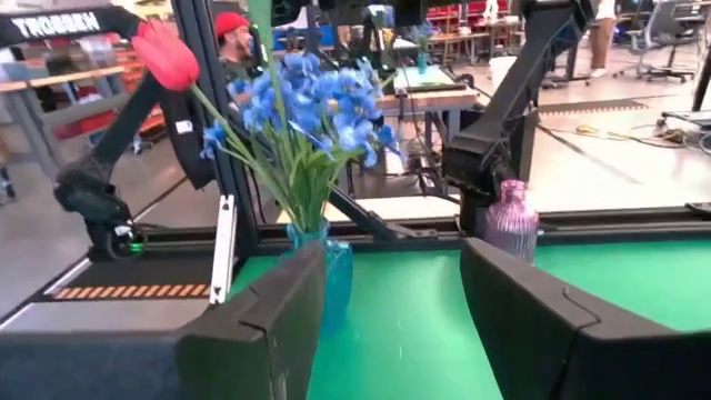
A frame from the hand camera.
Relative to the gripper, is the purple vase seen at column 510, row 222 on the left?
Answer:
no
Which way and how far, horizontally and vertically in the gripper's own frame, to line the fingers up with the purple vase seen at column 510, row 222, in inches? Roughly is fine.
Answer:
7 inches to the right; 5 inches down
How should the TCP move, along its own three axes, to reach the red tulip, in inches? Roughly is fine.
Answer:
6 inches to the left; 2 inches up; 7 inches forward
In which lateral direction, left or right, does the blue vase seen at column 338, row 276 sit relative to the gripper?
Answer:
left
